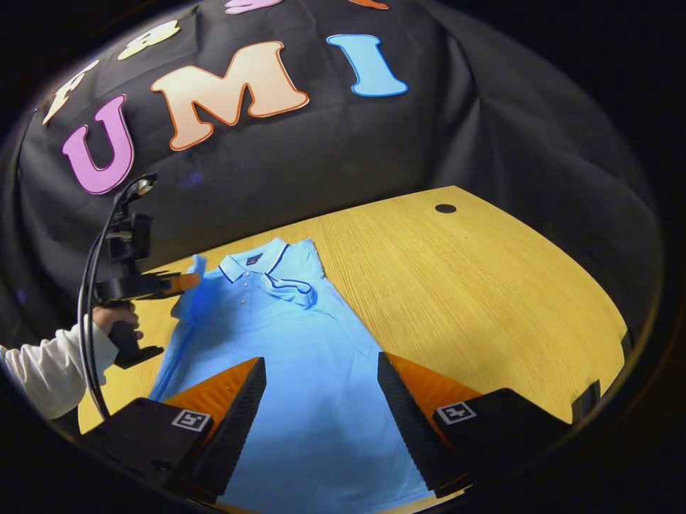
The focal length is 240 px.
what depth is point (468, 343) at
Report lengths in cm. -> It's roughly 23.7 centimeters from the lens.
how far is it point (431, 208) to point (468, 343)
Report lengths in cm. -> Best guess: 40.7 centimeters.
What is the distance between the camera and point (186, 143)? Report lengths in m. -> Depth: 0.386 meters.
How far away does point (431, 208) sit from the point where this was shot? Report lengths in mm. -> 542 millimeters, roughly.
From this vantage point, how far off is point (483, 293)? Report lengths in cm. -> Its depth is about 29.5 centimeters.
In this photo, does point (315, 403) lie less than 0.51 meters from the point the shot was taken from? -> yes
